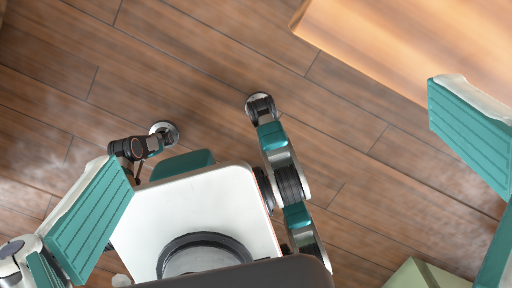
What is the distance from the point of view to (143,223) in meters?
0.689

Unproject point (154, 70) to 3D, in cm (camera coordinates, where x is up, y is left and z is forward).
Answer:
(22.3, 30.8, 112.4)

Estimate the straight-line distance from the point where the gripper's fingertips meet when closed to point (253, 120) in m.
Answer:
0.710

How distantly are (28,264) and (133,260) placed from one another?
66.5 cm

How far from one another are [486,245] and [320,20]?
1.532 metres

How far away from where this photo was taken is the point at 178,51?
43.32 inches

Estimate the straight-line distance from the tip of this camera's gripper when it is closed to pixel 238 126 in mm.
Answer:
1043

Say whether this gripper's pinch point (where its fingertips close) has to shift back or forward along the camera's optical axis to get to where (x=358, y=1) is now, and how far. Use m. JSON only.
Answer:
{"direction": "forward", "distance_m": 0.124}

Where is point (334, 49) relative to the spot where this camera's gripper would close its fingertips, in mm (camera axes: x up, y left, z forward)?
(78, -61, 140)

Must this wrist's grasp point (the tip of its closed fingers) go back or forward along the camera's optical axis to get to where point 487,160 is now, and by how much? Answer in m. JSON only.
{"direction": "back", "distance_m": 0.051}

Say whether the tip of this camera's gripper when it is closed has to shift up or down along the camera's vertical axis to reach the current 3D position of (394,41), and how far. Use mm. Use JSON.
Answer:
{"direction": "up", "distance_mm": 84}

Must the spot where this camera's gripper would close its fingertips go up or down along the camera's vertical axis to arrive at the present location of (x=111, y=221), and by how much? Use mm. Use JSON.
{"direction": "down", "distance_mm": 35}

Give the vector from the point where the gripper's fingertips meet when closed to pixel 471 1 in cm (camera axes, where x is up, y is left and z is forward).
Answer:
(11.3, -16.8, 12.6)

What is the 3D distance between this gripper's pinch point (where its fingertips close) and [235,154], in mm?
1088

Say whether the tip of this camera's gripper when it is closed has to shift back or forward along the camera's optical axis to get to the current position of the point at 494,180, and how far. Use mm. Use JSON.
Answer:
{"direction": "back", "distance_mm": 52}

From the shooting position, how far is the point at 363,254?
1470 millimetres

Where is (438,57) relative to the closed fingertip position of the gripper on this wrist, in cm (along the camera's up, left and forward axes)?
(7.3, -15.1, 14.5)

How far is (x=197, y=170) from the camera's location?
0.660 metres

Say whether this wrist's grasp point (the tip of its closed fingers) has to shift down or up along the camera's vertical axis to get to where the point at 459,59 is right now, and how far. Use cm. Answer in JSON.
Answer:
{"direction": "up", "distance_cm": 7.1}

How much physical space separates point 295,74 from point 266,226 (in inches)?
23.00
